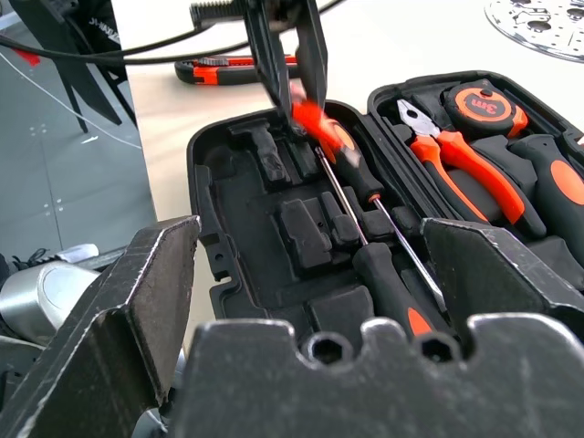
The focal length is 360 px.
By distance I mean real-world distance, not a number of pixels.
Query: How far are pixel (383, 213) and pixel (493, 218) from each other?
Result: ~2.9in
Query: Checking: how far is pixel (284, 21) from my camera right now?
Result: ~8.8in
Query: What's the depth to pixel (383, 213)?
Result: ~9.6in
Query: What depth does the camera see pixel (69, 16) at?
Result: ~39.4in
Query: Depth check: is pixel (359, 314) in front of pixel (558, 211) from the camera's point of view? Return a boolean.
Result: true
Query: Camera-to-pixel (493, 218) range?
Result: ~9.6in
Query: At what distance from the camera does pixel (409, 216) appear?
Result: ~9.4in
